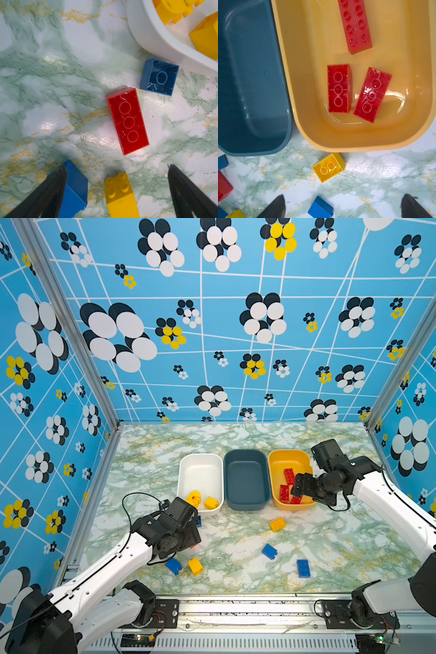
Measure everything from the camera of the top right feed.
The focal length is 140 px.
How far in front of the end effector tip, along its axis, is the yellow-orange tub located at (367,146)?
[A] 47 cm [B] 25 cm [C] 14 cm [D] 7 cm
D
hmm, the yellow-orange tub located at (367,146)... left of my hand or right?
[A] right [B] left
A
